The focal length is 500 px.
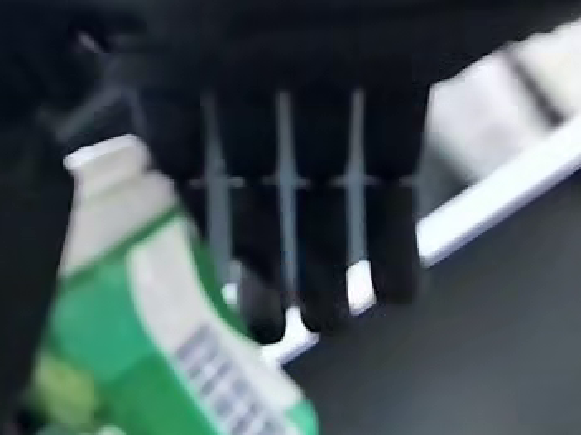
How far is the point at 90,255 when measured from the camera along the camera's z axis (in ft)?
0.274

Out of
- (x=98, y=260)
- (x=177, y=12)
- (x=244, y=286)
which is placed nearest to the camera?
(x=177, y=12)

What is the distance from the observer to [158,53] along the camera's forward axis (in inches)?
2.74

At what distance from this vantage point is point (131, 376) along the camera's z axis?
8.9 cm

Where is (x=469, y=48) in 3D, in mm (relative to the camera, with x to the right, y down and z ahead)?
(24, -23, 66)

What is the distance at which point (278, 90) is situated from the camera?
9.0cm

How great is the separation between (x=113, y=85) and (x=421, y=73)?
0.048 meters

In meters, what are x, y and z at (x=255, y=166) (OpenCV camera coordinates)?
(-0.008, -0.012, 0.112)

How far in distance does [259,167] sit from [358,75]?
0.134 ft

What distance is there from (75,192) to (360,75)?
0.045 metres

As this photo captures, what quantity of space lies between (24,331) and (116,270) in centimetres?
2.1

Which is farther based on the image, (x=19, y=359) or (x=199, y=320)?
(x=199, y=320)

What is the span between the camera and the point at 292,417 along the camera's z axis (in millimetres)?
108

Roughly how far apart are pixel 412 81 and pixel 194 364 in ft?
0.208

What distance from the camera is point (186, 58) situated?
0.230 ft

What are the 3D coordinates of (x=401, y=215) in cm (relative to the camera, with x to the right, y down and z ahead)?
(2.7, 0.0, 11.8)

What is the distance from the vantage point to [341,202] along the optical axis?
117mm

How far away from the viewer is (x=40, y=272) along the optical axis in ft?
0.215

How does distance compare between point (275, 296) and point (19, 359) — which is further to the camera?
point (275, 296)

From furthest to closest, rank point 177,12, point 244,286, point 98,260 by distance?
point 244,286 > point 98,260 > point 177,12

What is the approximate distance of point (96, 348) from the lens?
86 millimetres

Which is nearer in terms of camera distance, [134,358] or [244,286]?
[134,358]

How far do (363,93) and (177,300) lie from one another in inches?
2.11
